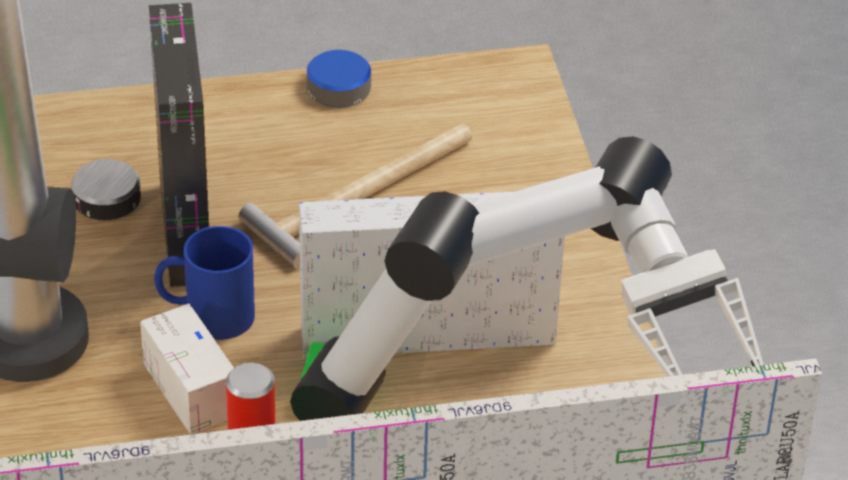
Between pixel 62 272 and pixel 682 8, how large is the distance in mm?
2014

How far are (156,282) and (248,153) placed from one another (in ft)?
1.05

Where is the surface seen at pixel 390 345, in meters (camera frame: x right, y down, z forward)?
(-0.035, 0.110, 2.598)

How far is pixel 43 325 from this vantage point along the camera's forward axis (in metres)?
2.87

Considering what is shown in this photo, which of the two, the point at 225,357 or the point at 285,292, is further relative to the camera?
the point at 285,292

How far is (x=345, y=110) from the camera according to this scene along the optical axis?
3.26m

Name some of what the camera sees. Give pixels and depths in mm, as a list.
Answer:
- box [187,367]: 2808 mm

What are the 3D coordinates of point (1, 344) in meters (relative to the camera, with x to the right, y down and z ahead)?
(-0.486, 0.120, 2.878)

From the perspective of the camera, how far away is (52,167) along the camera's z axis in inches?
124.41

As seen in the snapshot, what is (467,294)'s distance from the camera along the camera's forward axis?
2.88 metres

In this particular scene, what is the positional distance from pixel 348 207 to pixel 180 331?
9.47 inches

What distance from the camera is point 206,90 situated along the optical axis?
10.761ft

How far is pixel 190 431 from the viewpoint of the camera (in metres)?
2.82

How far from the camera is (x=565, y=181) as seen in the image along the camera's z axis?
2.57 metres

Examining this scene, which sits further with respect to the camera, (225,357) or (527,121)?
(527,121)

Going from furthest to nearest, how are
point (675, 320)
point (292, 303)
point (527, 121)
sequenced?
point (675, 320)
point (527, 121)
point (292, 303)

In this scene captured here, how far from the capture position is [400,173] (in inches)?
123.69

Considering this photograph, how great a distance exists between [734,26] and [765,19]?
0.06 m
